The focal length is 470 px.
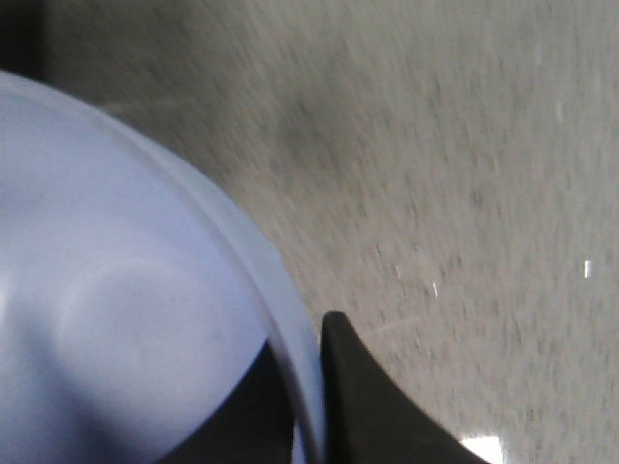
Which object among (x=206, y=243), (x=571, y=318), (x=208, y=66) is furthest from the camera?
(x=208, y=66)

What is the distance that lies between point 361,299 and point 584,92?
172 mm

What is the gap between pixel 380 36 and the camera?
280mm

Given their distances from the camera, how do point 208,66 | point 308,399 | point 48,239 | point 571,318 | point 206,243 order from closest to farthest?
point 308,399 < point 206,243 < point 48,239 < point 571,318 < point 208,66

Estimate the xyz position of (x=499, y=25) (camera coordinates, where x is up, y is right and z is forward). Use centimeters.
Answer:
(11.4, 10.8, 27.7)

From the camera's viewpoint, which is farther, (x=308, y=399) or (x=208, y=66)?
(x=208, y=66)

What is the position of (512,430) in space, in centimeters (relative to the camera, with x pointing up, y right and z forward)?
(-11.3, 10.7, 25.8)

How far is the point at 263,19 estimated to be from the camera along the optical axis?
0.284m

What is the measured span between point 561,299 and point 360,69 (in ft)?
0.562

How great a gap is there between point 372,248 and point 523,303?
3.43 inches

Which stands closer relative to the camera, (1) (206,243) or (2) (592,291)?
(1) (206,243)

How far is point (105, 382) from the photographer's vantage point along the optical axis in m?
0.150

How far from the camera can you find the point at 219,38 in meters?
0.285

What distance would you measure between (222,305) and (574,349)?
0.212 m

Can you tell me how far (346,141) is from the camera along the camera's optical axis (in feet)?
0.898

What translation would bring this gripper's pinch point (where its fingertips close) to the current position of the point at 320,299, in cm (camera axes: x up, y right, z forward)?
(-1.1, 0.3, 14.6)

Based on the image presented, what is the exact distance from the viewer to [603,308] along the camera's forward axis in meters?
0.260

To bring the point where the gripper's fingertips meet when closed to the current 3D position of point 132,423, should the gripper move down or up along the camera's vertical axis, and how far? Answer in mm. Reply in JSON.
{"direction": "down", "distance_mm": 31}

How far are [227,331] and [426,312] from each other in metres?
0.154

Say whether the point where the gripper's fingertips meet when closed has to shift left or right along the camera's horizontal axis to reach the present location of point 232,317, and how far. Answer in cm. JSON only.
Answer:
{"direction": "left", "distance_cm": 2.4}

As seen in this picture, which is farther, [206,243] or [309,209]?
[309,209]

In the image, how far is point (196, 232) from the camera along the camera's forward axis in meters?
0.119

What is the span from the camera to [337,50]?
28.0cm

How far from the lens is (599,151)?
0.267 metres

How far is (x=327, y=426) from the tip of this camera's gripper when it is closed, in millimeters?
30

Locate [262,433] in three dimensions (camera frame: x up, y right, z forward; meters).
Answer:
(-0.030, -0.007, 0.068)
